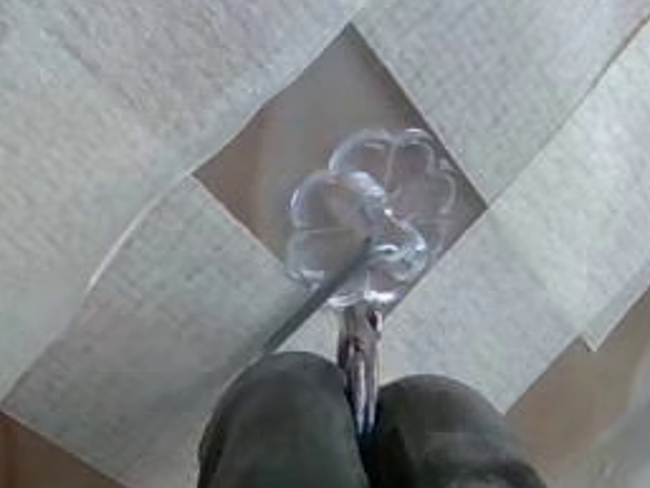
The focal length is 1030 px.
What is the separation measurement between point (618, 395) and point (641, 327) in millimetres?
12

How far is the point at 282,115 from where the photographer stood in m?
0.113

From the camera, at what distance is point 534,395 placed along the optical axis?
15.3cm

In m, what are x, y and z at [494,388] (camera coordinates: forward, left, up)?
(0.148, -0.024, -0.021)

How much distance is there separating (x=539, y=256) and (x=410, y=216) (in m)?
0.024

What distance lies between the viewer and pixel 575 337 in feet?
0.497

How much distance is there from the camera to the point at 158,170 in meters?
0.108

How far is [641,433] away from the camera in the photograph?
17.1cm

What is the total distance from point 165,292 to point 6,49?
0.032m

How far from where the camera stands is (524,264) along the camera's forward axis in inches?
5.50

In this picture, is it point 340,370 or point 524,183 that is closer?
point 340,370

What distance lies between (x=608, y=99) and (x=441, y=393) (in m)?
0.055

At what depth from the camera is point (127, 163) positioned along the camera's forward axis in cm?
10.6

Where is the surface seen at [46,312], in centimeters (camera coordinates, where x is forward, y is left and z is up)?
(10.8, 3.0, -0.7)

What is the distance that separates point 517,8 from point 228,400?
2.23 inches

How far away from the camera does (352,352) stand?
0.114 m

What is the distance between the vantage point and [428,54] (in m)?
0.118

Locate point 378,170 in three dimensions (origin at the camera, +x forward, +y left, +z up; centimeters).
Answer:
(12.2, -0.6, 0.8)

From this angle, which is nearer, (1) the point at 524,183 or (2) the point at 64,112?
(2) the point at 64,112

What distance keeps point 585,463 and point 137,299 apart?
0.290 ft
